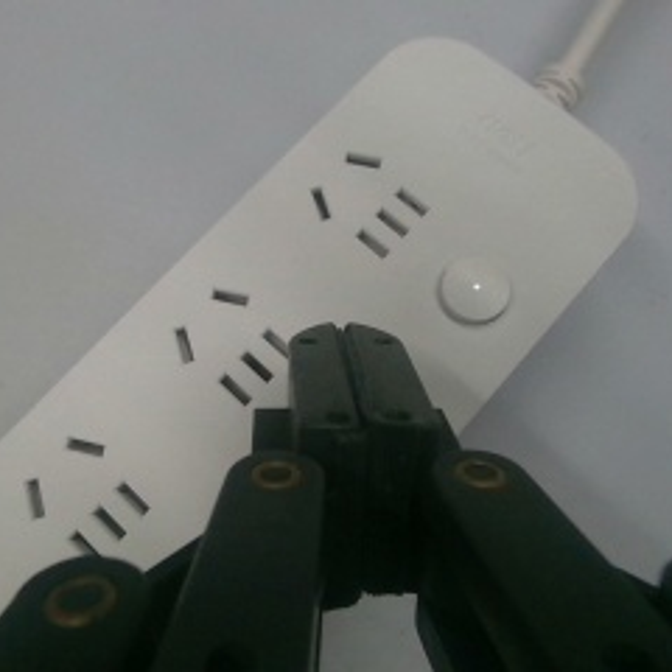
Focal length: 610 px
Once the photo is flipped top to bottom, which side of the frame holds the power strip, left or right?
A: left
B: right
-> B
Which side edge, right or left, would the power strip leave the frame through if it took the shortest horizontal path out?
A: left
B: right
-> B
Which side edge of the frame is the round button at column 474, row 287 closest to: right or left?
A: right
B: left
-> A
